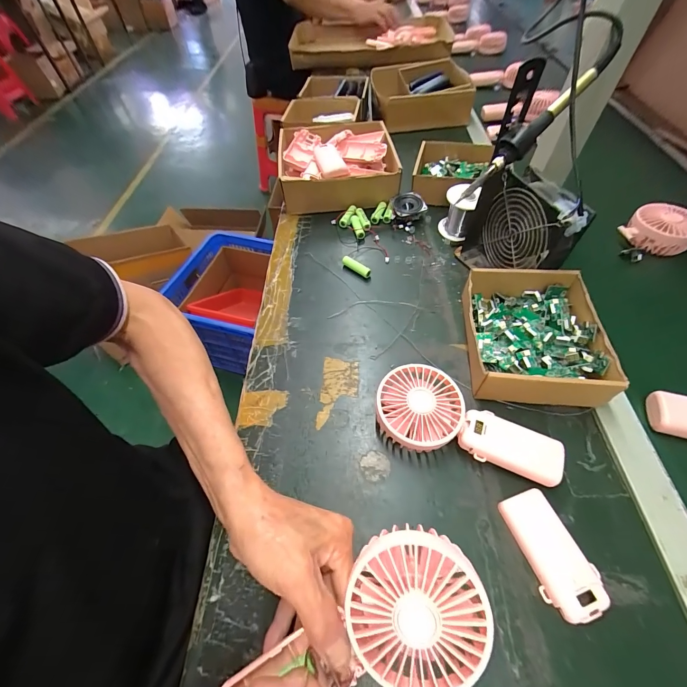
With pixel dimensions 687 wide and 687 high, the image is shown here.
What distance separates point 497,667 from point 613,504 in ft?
0.58

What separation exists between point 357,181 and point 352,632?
567 millimetres

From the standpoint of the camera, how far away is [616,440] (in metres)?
0.34

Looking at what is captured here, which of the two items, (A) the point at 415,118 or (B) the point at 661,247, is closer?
(B) the point at 661,247

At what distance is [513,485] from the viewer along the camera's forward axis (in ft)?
1.05

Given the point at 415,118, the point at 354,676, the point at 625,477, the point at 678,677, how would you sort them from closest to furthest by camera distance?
the point at 354,676
the point at 678,677
the point at 625,477
the point at 415,118

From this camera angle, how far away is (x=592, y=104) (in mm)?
381

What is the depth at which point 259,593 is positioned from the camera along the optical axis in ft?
0.93

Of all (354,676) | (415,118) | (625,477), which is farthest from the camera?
(415,118)

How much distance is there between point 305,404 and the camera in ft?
1.25

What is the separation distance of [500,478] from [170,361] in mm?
338

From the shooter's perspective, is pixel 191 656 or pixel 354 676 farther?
pixel 191 656

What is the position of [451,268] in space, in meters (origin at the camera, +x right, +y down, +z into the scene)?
(0.166, -0.114, 0.496)

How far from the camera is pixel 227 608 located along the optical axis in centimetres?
27.9

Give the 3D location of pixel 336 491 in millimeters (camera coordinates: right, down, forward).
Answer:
(-7, 150, 329)

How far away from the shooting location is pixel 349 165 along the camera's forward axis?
0.58m

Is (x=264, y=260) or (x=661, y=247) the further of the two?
(x=264, y=260)

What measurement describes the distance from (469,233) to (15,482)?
0.57m

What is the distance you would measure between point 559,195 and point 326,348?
0.34 meters

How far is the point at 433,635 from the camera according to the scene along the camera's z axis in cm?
19.6

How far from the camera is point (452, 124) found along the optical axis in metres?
0.73

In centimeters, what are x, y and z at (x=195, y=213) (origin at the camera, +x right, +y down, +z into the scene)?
(-63.5, -55.6, 139.2)

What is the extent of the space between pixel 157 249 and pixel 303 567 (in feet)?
4.01
